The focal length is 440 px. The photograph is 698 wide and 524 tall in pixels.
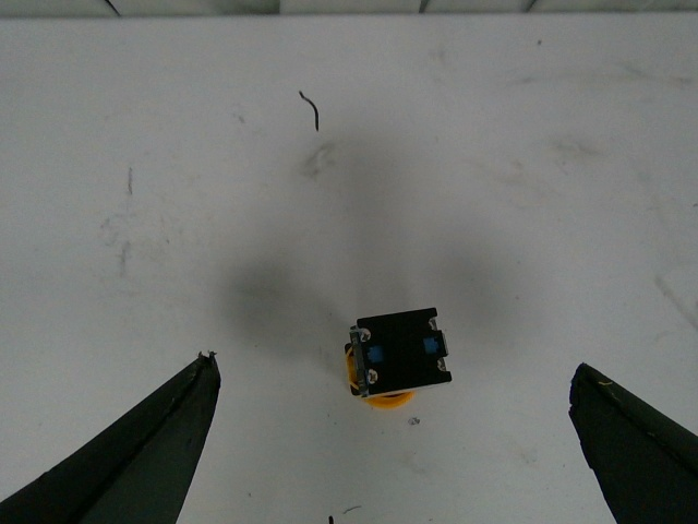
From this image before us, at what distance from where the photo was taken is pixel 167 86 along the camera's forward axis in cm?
30.1

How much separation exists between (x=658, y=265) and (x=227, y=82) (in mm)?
308

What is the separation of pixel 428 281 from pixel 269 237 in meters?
0.099

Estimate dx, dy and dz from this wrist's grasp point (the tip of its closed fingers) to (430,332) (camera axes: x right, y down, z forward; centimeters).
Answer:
(2.2, 0.4, 6.9)

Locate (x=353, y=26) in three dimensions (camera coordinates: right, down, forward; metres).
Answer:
(0.003, -0.181, 0.325)

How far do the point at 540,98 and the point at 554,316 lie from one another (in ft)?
0.523

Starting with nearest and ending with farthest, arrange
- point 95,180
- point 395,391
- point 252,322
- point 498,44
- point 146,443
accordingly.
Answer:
point 146,443, point 395,391, point 252,322, point 95,180, point 498,44

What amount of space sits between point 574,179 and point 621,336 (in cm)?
10.5

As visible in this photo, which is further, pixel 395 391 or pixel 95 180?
pixel 95 180

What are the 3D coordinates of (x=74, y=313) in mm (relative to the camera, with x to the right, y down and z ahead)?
(-157, 26, 245)

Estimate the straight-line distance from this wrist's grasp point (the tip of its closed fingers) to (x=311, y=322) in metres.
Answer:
0.149

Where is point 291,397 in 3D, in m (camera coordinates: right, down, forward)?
(-0.031, 0.070, 0.233)

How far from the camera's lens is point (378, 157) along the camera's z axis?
0.940ft

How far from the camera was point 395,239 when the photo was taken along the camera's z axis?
267 mm

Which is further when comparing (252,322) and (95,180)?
(95,180)

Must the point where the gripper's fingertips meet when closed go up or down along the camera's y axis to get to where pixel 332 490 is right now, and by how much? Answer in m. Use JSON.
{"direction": "down", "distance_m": 0.091}

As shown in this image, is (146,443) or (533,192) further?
(533,192)

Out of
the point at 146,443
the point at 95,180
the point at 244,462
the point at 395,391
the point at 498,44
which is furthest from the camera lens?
the point at 498,44

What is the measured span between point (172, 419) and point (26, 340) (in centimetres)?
21.9

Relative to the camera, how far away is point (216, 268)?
25.7 cm

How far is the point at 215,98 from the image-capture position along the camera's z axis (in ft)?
0.980

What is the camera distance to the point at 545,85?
31.3 centimetres

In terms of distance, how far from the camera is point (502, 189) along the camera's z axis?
0.282 metres

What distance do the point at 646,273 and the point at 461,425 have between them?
0.151 m

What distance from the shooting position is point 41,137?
11.19 inches

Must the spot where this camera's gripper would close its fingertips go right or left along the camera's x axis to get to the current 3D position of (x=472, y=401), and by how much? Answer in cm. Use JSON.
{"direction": "right", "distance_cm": 5.8}

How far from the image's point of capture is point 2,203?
26.7 centimetres
